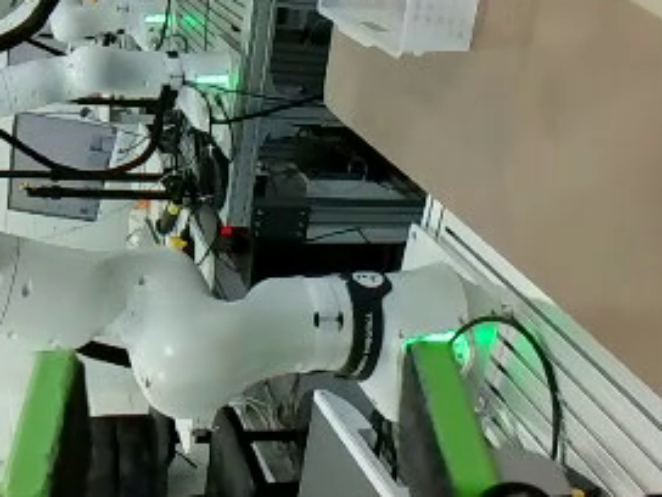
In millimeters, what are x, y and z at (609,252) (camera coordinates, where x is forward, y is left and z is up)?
(609, -198, -5)

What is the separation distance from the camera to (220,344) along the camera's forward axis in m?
0.885

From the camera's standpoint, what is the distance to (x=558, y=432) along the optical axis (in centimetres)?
87.3

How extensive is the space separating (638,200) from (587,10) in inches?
5.86

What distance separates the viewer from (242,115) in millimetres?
1974

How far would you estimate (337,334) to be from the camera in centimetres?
97.2

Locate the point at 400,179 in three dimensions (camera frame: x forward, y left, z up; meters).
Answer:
(2.539, -0.202, 0.197)

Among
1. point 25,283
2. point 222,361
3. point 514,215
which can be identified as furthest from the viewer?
point 222,361

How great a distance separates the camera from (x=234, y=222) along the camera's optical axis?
2118 millimetres

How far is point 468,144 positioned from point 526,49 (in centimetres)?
11.5

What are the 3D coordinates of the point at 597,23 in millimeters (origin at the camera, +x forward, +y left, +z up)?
(612, -197, 159)

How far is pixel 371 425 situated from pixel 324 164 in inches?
54.68

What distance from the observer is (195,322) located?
87.9cm

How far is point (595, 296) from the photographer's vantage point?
0.623 meters

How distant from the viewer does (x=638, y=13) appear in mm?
569

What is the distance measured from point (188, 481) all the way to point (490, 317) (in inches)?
93.95

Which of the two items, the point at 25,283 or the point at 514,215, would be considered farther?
the point at 25,283

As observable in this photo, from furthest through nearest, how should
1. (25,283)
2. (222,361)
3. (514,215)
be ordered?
(222,361) > (25,283) > (514,215)

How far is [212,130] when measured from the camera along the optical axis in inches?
83.31

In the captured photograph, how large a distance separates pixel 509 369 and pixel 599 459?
6.86 inches

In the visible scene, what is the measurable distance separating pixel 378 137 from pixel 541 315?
26.0 cm

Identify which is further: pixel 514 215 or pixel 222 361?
pixel 222 361
